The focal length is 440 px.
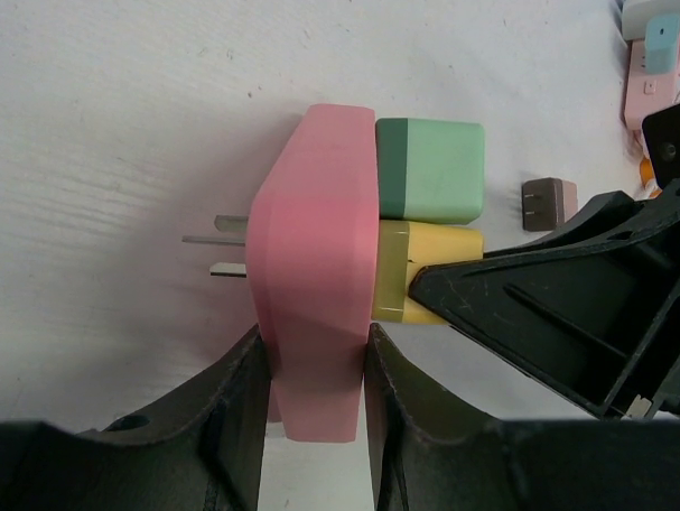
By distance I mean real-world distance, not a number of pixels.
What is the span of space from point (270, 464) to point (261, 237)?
5.63 inches

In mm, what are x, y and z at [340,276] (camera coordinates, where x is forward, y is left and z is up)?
(102, 0, -5)

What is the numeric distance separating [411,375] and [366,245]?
3.0cm

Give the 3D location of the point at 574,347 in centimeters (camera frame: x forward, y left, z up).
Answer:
(16.8, -9.1, -3.6)

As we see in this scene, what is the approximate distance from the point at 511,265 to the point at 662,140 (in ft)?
0.404

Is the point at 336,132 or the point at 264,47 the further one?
the point at 264,47

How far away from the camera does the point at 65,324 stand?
0.151m

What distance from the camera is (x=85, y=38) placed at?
15.7cm

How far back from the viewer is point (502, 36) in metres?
0.334

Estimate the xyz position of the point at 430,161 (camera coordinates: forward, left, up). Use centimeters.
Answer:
(17.4, -3.6, 3.7)

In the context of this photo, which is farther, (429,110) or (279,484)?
(429,110)

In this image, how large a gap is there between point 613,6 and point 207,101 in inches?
20.16

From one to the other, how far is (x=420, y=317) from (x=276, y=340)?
75 millimetres

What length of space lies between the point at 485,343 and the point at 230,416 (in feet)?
0.383

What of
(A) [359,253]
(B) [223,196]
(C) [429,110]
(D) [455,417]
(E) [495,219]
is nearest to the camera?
(D) [455,417]

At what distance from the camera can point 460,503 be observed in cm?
4.7

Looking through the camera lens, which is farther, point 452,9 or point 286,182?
point 452,9

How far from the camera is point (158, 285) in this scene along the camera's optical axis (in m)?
0.171

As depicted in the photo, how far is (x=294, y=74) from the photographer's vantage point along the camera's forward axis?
0.213m

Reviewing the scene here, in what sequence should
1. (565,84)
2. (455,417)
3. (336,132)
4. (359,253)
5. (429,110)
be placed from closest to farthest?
(455,417) → (359,253) → (336,132) → (429,110) → (565,84)

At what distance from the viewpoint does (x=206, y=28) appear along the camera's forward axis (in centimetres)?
18.6

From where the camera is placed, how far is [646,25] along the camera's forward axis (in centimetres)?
46.5

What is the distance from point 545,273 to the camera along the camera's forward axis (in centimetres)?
16.9
